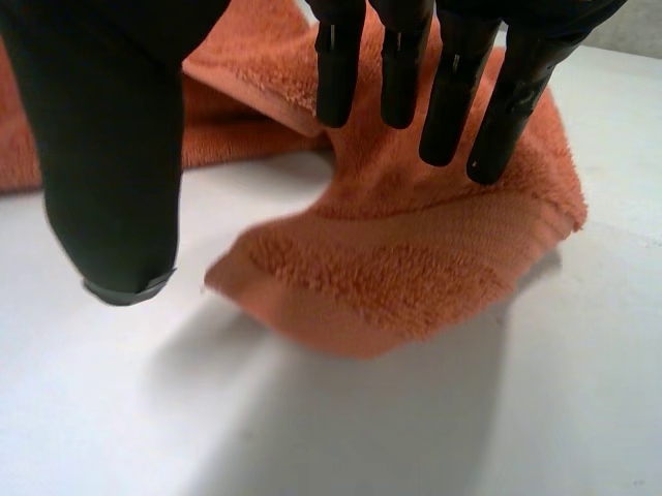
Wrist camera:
Input: Estimate depth: point <207, 385>. Reply in plain English.
Output: The z-distance from the camera to point <207, 385> is 123mm.
Input: What depth would a depth sensor at the camera report for point <343, 384>? Reply in plain English.
Output: Seen from the camera, point <343, 384> lies at a depth of 128mm.
Input: What's the distance between point <34, 312> and point <660, 304>? Reply in plain English.
Output: Point <660, 304> lies at a distance from point <34, 312> of about 243mm.
Input: How far is it from point <595, 112> over to point <207, 385>? Reply in plain English.
Output: distance from point <595, 112> to point <207, 385> is roughly 393mm
Input: In this picture, how far from the camera is point <595, 112>? Reply in plain English.
Output: Looking through the camera, point <595, 112> is about 356mm away.
Input: What's the z-distance of point <133, 463> from the camera? Reply in plain English.
Output: The camera sees point <133, 463> at a depth of 112mm.
